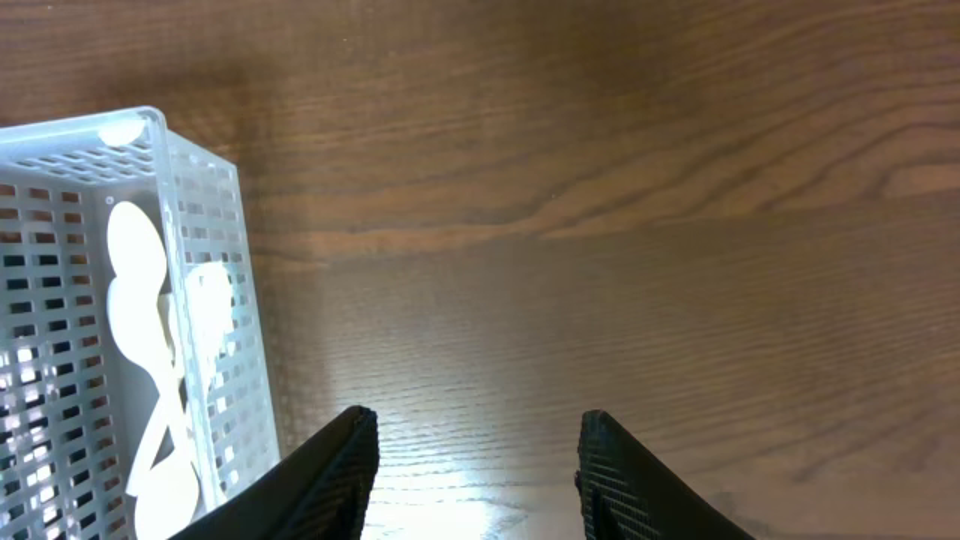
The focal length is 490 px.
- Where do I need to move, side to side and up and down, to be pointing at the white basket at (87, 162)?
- 22.7 centimeters left, 1.1 centimeters up.
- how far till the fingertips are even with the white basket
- 20.6 centimeters.
